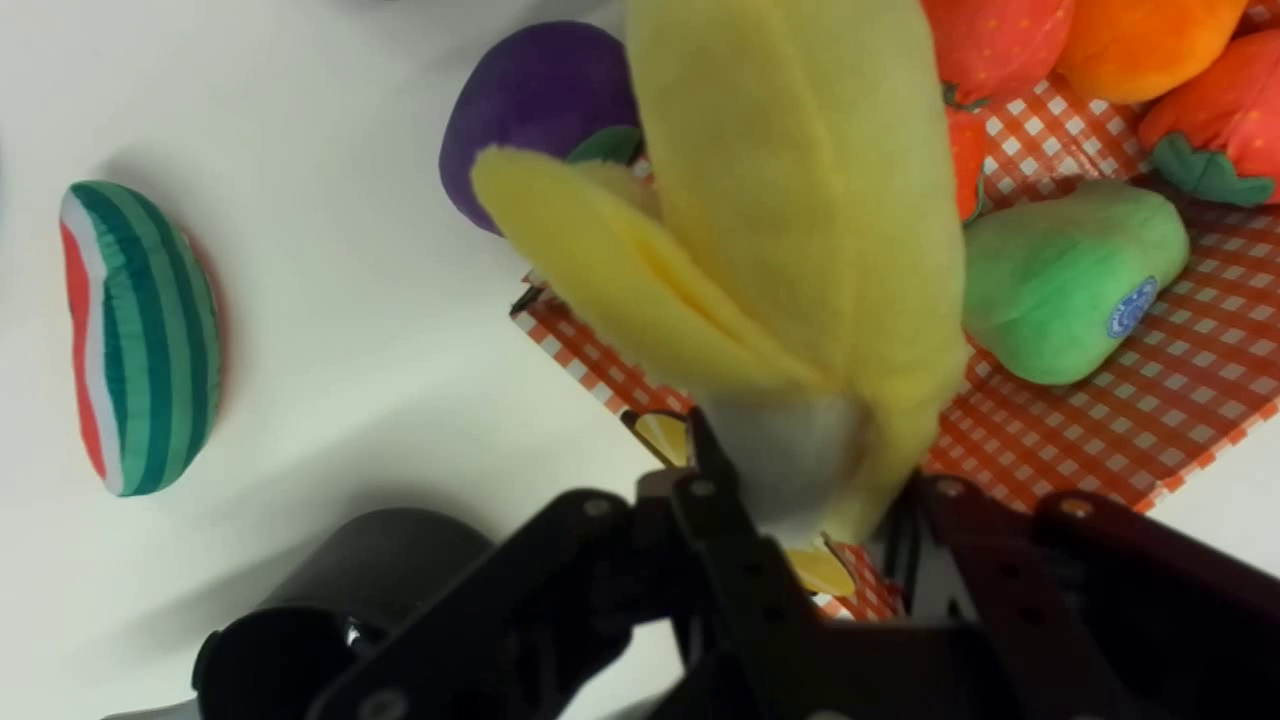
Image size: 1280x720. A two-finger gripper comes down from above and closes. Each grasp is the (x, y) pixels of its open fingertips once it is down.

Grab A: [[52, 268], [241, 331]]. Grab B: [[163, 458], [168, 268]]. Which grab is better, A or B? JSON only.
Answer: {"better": "A", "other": "too_narrow"}

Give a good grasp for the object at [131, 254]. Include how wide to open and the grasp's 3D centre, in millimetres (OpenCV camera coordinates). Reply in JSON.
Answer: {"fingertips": [[65, 353], [260, 351]], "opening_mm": 86, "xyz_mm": [-204, -4, 312]}

